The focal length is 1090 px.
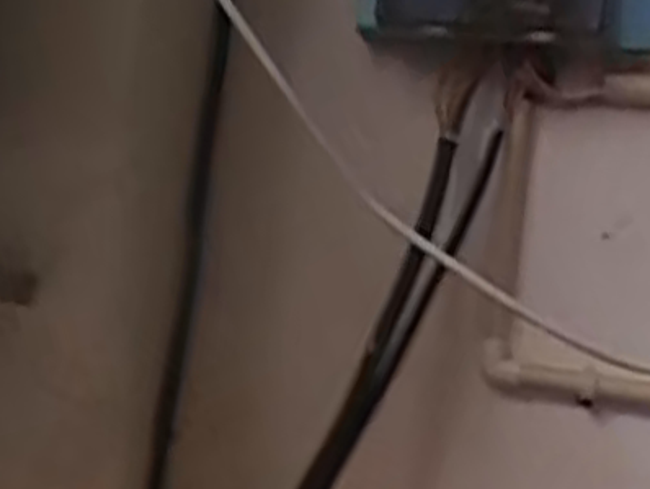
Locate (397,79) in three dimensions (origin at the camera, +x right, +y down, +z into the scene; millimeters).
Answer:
(58, -133, 882)

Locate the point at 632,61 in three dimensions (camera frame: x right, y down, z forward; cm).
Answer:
(25.7, -15.3, 92.2)

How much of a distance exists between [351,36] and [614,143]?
0.369 meters

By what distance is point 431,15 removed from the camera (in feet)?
2.974

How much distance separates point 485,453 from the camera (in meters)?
0.908

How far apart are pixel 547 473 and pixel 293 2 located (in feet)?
1.671

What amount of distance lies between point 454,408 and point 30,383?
0.358 meters

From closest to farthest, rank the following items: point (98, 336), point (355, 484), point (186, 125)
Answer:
1. point (98, 336)
2. point (355, 484)
3. point (186, 125)

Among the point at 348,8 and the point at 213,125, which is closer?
the point at 213,125

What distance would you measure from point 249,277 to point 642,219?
34.0cm

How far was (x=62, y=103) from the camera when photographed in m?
0.881

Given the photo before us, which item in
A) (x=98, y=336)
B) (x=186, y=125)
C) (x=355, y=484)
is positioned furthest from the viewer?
(x=186, y=125)

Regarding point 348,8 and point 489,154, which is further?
point 348,8

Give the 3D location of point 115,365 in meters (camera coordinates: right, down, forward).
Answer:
(-0.162, 0.093, 0.844)

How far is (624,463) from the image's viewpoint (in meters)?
0.907

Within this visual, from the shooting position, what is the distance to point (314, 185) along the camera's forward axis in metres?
0.998

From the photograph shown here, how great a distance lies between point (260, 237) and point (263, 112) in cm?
11.4

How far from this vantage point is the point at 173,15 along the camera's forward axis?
3.216ft

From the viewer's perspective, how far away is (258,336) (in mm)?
989

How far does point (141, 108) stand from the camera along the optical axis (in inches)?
39.91

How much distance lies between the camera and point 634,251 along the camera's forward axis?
0.919m

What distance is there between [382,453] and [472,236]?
192mm
